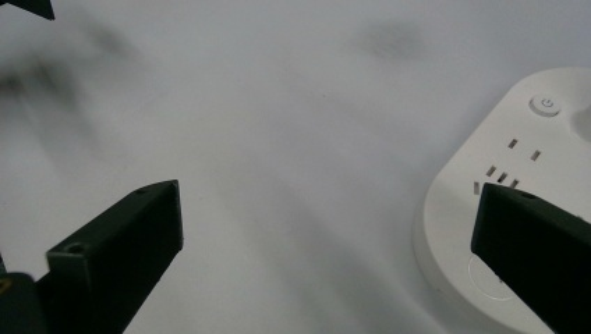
Input: Which has the larger distance to the camera, the surface at (588, 128) or the surface at (409, 24)? Reply in plain English.
Output: Comparing the surface at (409, 24) and the surface at (588, 128), the more distant object is the surface at (409, 24).
Input: Which one is deeper in the image, the surface at (399, 220) or the surface at (409, 59)? Reply in plain English.
Output: Between the surface at (409, 59) and the surface at (399, 220), the greater distance from the camera belongs to the surface at (409, 59).
Input: Between the surface at (145, 116) and the surface at (336, 124), which is at greater depth? Reply in plain English.
Output: Seen from the camera, of the surface at (145, 116) and the surface at (336, 124) the further one is the surface at (145, 116).
Input: distance from camera to the surface at (397, 297)? Reply in plain English.
Output: Relative to the camera, the surface at (397, 297) sits at a depth of 173mm.
Input: How far off is the surface at (399, 220) from the surface at (409, 24)? Reply in plain English.
Output: The 3D distance between the surface at (409, 24) and the surface at (399, 220) comes to 188mm.
